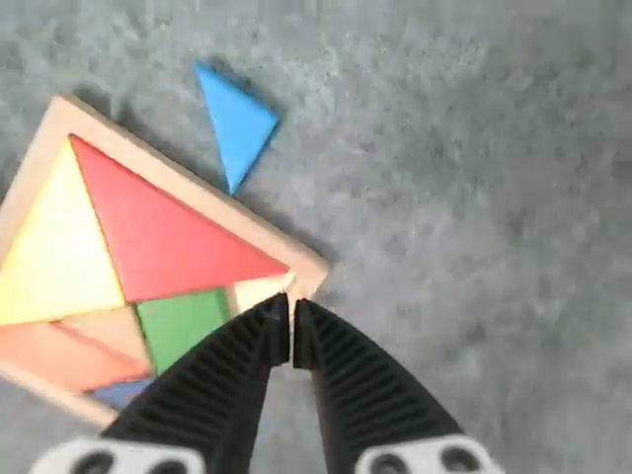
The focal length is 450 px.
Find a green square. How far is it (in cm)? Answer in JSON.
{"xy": [179, 321], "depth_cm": 19.5}
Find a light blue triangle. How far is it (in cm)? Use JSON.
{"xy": [244, 125], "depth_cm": 16.7}
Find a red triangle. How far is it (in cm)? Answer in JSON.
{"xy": [168, 251], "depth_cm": 18.7}
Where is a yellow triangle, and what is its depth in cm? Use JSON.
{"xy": [57, 274], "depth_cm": 19.0}
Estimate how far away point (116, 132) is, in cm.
17.4
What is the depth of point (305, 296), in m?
0.193
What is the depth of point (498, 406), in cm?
21.7
